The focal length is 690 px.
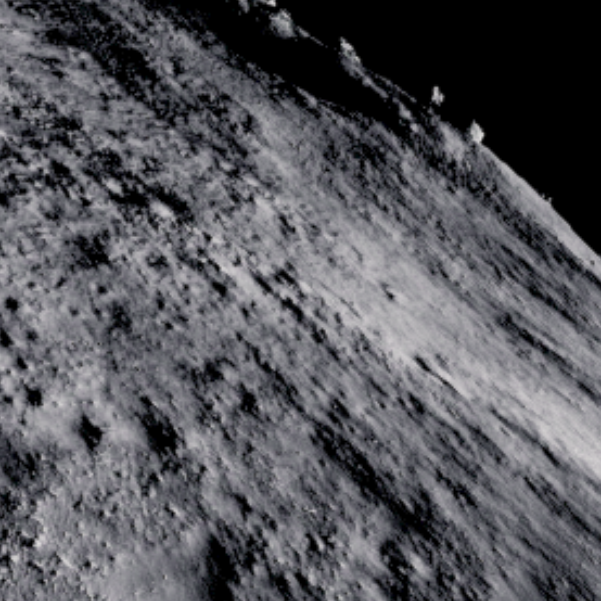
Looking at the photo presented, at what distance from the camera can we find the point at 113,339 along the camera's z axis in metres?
10.9

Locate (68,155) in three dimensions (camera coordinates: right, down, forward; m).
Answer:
(-6.36, -3.78, 20.69)

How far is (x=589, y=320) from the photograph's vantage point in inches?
2082

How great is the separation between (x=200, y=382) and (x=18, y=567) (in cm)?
524

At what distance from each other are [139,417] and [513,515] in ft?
23.7

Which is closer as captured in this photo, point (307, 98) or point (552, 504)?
point (552, 504)

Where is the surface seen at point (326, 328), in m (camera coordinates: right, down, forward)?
(0.69, 0.82, 17.62)

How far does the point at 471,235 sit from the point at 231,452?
157 ft

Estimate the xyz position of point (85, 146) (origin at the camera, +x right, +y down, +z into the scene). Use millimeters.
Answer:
(-6505, -4445, 22923)

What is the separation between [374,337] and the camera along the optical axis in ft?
64.0

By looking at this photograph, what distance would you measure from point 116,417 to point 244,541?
7.89 feet

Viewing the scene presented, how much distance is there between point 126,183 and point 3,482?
15336 mm

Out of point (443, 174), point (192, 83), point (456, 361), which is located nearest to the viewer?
point (456, 361)

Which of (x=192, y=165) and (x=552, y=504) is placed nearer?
(x=552, y=504)

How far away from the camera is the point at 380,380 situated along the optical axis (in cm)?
1584

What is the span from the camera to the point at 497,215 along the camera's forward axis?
6855 centimetres

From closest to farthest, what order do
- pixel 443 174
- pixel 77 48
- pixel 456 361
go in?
pixel 456 361, pixel 77 48, pixel 443 174

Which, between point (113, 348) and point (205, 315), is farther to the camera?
point (205, 315)

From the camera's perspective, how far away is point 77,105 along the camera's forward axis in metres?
28.3

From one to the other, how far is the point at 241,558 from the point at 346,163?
45.7 metres

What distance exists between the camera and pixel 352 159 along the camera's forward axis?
53797 millimetres

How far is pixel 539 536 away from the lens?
469 inches

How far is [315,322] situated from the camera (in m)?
17.7
